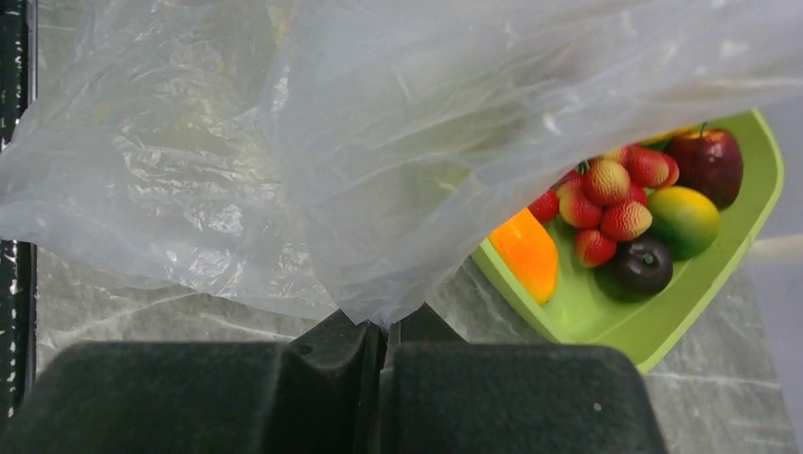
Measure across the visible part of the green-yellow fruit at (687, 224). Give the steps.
Real size ≈ 7.2 cm
Opposite edges: (657, 190), (707, 246)
Size in the image = √((707 − 657)² + (246 − 190)²) = 75 px
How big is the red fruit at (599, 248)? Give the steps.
Real size ≈ 3.6 cm
Opposite edges: (574, 248), (615, 248)
Size in the image = 615 − 574 = 41 px
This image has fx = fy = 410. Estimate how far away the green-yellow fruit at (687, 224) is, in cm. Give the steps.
Distance = focal length × real size / size in the image = 410 × 7.2 / 75 = 39.4 cm
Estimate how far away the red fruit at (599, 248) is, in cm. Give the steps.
Distance = focal length × real size / size in the image = 410 × 3.6 / 41 = 36.0 cm
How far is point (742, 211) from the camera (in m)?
0.424
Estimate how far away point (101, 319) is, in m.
0.296
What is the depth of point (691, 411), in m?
0.431
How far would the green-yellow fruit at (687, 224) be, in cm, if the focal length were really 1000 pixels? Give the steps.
Distance = focal length × real size / size in the image = 1000 × 7.2 / 75 = 96.0 cm
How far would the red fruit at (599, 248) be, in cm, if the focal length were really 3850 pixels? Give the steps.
Distance = focal length × real size / size in the image = 3850 × 3.6 / 41 = 338.0 cm
